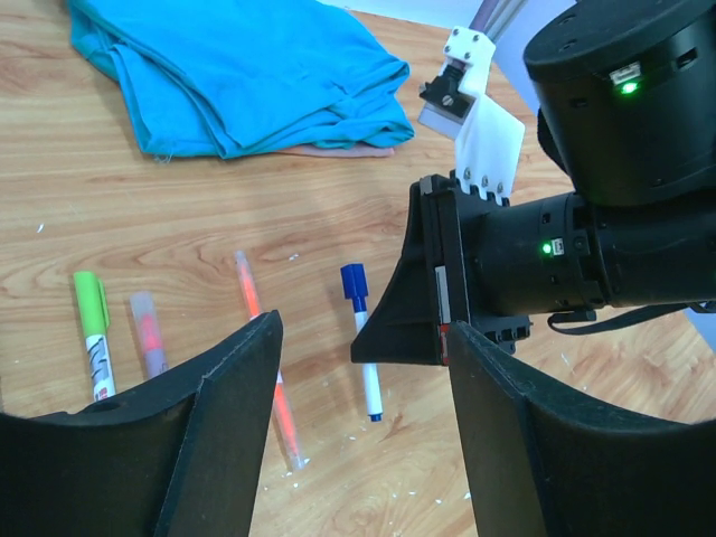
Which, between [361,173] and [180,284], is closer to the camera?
[180,284]

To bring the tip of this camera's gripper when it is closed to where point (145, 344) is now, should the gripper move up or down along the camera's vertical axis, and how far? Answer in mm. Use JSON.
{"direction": "down", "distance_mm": 24}

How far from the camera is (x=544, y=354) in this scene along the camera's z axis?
423 mm

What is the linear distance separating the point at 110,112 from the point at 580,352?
0.482m

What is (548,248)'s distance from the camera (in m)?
0.190

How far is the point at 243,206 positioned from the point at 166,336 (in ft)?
0.404

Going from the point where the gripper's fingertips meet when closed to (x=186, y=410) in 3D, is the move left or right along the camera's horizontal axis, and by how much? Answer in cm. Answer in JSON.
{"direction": "left", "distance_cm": 3.1}

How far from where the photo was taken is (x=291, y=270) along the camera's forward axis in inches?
13.31

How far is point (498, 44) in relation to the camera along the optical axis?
0.794 m

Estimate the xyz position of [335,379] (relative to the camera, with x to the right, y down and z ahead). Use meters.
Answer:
(-0.021, 0.076, 0.308)

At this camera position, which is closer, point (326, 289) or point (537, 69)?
point (537, 69)

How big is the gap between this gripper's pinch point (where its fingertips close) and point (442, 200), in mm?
94

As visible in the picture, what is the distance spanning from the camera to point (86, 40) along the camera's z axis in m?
0.337

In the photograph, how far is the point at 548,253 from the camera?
7.48 inches

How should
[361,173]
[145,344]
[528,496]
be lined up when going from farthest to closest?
[361,173] > [145,344] > [528,496]

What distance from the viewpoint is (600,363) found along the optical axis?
456mm

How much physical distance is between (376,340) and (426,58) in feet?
1.684

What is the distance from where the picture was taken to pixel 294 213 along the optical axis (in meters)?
0.368

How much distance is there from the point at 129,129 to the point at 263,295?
0.169 m

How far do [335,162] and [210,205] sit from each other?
0.453ft

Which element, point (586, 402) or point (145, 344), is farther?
point (145, 344)

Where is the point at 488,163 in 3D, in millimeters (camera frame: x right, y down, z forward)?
(68, -60, 241)

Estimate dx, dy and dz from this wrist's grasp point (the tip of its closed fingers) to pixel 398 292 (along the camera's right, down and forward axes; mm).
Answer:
(21, -7, 107)

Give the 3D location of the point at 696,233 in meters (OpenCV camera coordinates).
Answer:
(0.117, -0.014, 0.152)

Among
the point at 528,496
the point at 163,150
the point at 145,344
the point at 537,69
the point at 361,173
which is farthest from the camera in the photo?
the point at 361,173

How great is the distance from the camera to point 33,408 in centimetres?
22.2

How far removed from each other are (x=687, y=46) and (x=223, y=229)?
0.289 metres
